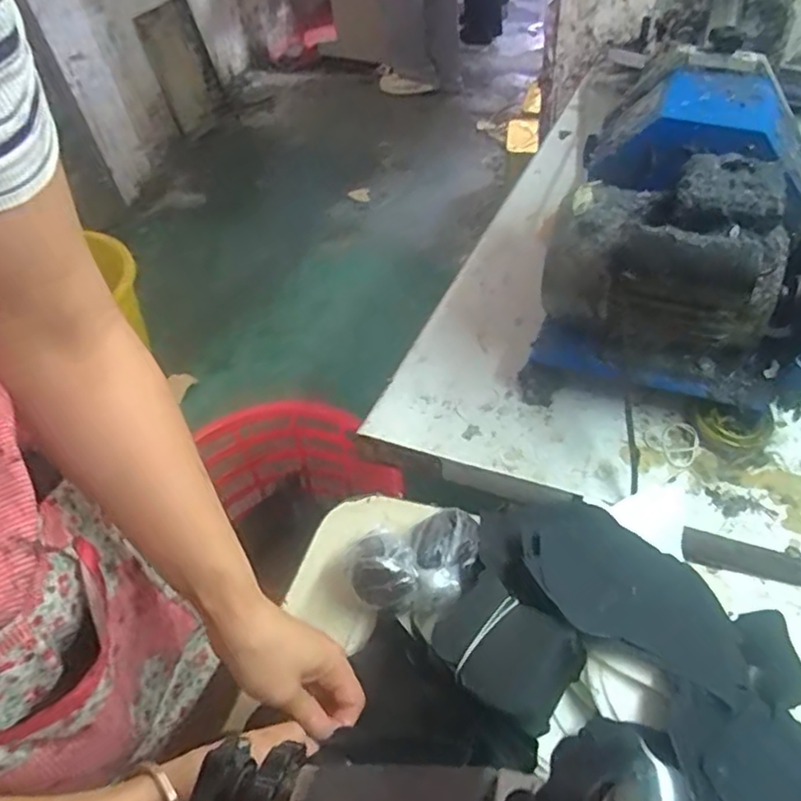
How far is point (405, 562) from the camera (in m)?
0.498
